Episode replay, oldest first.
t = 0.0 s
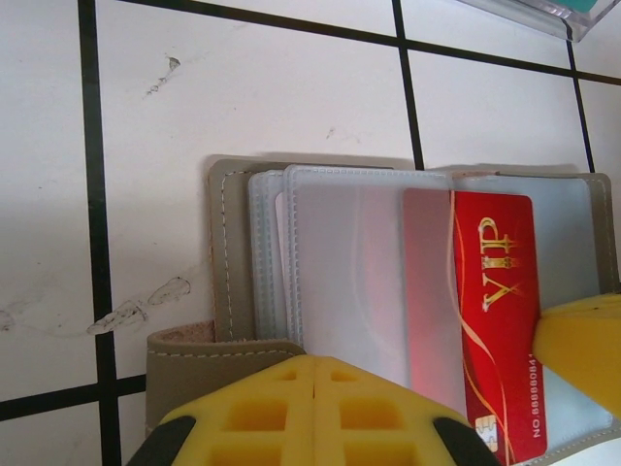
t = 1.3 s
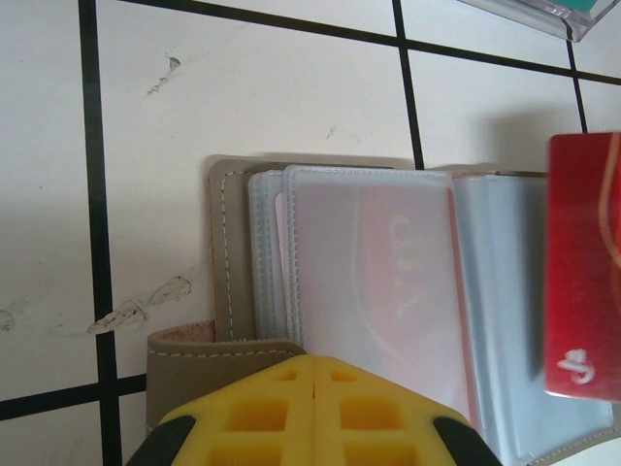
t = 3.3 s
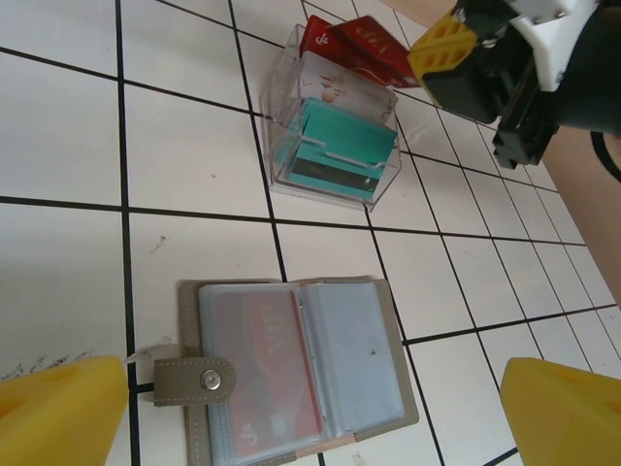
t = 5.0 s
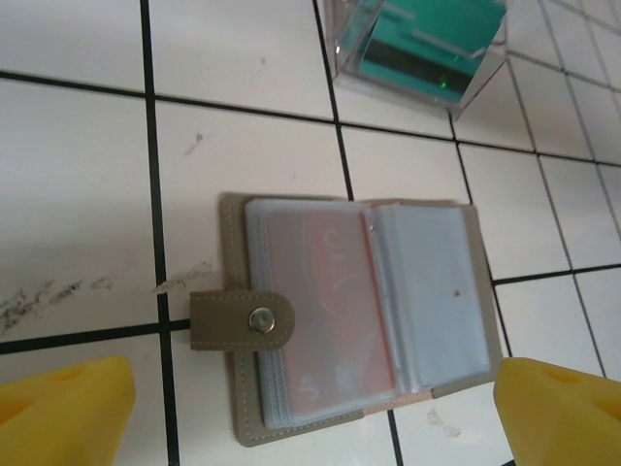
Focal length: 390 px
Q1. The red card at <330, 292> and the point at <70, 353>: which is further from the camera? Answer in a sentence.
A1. Checking the red card at <330, 292> against the point at <70, 353>, the farther from the camera turns out to be the red card at <330, 292>.

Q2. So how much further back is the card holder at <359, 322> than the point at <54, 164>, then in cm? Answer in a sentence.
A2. The extra depth of the card holder at <359, 322> over the point at <54, 164> is 3.3 cm.

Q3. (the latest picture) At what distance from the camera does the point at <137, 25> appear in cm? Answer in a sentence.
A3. Measured from the camera, the point at <137, 25> is 17.4 cm away.

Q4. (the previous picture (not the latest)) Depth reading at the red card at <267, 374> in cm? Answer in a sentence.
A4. The z-distance from the camera to the red card at <267, 374> is 21.5 cm.

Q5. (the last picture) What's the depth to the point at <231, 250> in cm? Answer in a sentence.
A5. The range from the camera to the point at <231, 250> is 16.4 cm.

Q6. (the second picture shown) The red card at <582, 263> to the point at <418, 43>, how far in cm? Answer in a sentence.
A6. distance from the red card at <582, 263> to the point at <418, 43> is roughly 9.4 cm

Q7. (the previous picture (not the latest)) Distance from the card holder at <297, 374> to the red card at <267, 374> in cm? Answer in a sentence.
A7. Going straight from the red card at <267, 374> to the card holder at <297, 374> covers 2.0 cm.

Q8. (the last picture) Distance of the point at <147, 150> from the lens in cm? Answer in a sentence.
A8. The estimated depth of the point at <147, 150> from the camera is 16.1 cm.

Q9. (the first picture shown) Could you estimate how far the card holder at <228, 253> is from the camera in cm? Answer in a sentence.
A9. The card holder at <228, 253> appears at a camera distance of 9.9 cm.

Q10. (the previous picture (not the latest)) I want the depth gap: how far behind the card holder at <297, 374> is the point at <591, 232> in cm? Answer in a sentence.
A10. Compared with the card holder at <297, 374>, the point at <591, 232> is farther from the lens by 42.2 cm.

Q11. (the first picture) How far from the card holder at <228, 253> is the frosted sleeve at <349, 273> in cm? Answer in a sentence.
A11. Measured point to point, the frosted sleeve at <349, 273> and the card holder at <228, 253> are 3.3 cm apart.

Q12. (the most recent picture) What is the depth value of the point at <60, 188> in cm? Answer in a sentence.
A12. Looking through the camera, the point at <60, 188> is about 14.2 cm away.

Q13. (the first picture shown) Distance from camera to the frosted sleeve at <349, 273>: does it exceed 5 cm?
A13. Yes.

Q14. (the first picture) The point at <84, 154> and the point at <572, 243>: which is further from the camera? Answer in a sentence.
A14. Of the pair the point at <84, 154> and the point at <572, 243>, the one farther out is the point at <572, 243>.

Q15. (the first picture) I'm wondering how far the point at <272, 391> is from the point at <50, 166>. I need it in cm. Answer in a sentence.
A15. The point at <272, 391> lies at a distance from the point at <50, 166> of about 7.2 cm.

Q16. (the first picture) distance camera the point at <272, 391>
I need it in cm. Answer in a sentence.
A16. The distance from the camera to the point at <272, 391> comes out to 7.3 cm.

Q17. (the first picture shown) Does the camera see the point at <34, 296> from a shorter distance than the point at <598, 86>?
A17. Yes.

